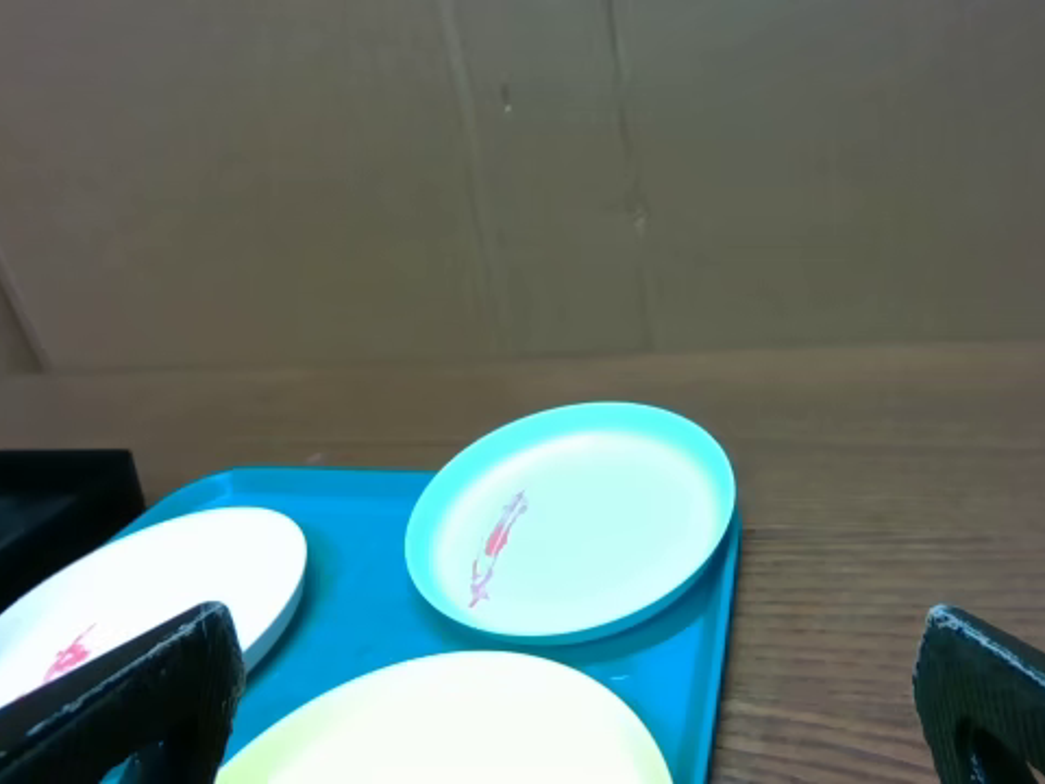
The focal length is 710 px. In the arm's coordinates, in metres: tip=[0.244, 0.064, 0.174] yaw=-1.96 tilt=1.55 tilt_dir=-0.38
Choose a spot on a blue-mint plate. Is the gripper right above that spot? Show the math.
Blue-mint plate: at (571, 519)
Spot straight below the gripper: below the picture
Error right in the picture ~ -0.033 m
Error up in the picture ~ 0.270 m
Picture right, in the arm's axes = (cos(yaw), sin(yaw)) = (cos(-1.96), sin(-1.96)) = (-0.379, -0.925)
Picture up, in the arm's axes = (-sin(yaw), cos(yaw)) = (0.925, -0.379)
Move = error right * picture right + error up * picture up = -0.033 * (-0.379, -0.925) + 0.270 * (0.925, -0.379) = (0.262, -0.072) m
New position = tip + move = (0.244, 0.064) + (0.262, -0.072) = (0.506, -0.008) m
Distance to move = sqrt(0.262**2 + (-0.072)**2) = 0.272 m
Lined up (within 0.02 m)? 0.272 >= 0.02, so no
